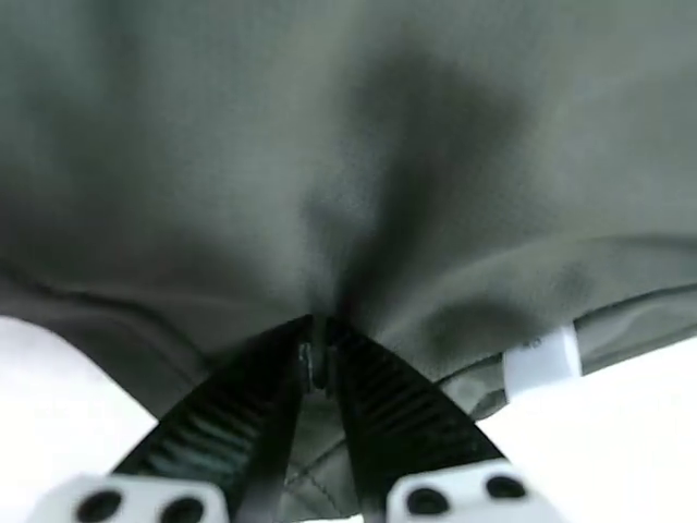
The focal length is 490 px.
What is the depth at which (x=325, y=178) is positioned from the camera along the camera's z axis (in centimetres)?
11.0

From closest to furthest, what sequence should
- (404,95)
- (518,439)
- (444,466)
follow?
1. (444,466)
2. (404,95)
3. (518,439)

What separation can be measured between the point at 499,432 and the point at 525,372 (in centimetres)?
2.6

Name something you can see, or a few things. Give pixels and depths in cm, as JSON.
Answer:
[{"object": "white label", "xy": [541, 361], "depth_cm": 12.6}]

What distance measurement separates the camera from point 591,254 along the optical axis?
0.393 feet

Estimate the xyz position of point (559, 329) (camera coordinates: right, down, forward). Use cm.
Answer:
(5.3, 1.7, 12.5)

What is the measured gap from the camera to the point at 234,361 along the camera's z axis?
0.106m

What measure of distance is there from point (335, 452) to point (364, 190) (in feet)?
0.238

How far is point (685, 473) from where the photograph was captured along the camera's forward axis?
0.164 m

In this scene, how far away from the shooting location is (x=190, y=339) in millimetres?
125

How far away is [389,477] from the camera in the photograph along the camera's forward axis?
0.264 ft

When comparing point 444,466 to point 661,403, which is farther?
point 661,403

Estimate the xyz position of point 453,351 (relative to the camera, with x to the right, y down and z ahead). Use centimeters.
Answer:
(2.7, 2.3, 12.9)

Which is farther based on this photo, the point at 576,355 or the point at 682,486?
the point at 682,486

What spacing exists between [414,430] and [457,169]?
56 millimetres

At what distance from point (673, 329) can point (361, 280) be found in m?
0.081

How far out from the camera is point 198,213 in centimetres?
10.9

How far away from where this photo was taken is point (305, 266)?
11.8cm
